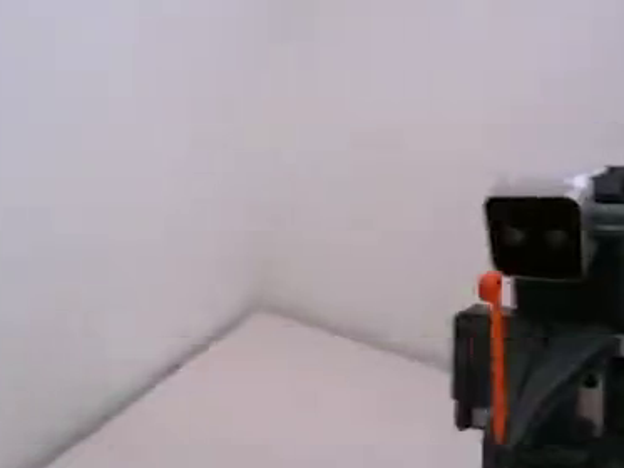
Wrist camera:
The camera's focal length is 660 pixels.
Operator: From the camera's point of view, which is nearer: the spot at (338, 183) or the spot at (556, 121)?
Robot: The spot at (556, 121).
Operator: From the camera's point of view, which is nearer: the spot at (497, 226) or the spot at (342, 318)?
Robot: The spot at (497, 226).
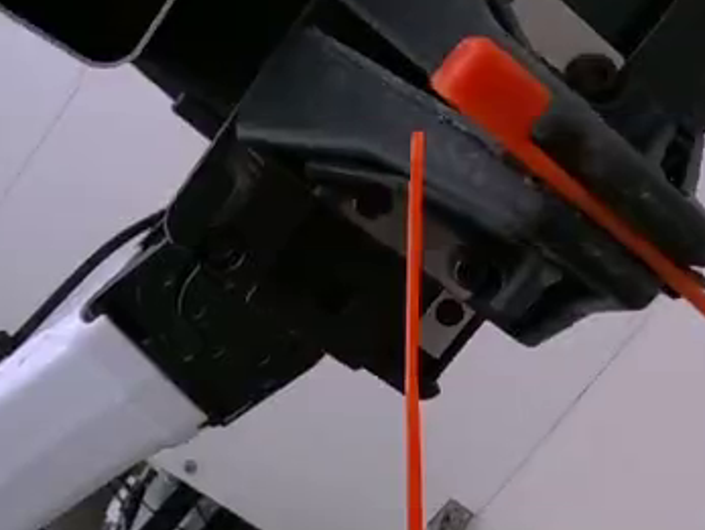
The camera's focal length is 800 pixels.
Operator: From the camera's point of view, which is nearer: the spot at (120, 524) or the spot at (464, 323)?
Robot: The spot at (464, 323).
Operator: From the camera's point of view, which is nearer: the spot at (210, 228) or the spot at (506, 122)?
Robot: The spot at (506, 122).
